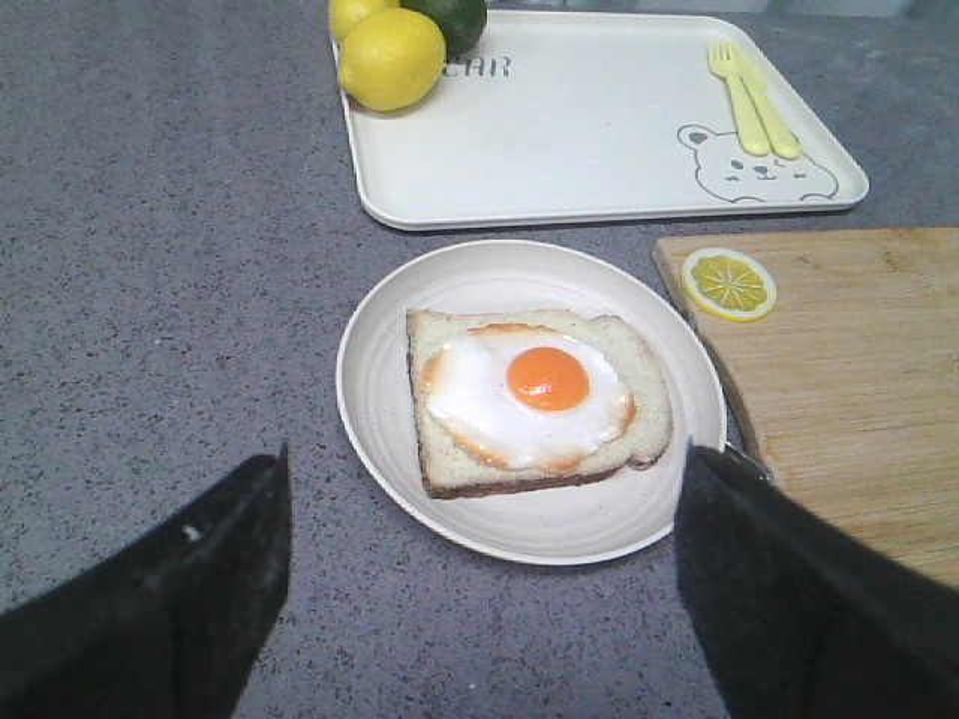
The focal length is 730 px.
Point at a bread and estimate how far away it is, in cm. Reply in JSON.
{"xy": [451, 471], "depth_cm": 34.3}
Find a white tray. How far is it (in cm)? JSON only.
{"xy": [577, 116], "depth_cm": 57.6}
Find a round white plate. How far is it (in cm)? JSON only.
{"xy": [610, 517], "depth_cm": 35.3}
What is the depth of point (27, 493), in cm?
32.6
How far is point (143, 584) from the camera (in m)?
0.073
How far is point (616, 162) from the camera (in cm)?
54.4
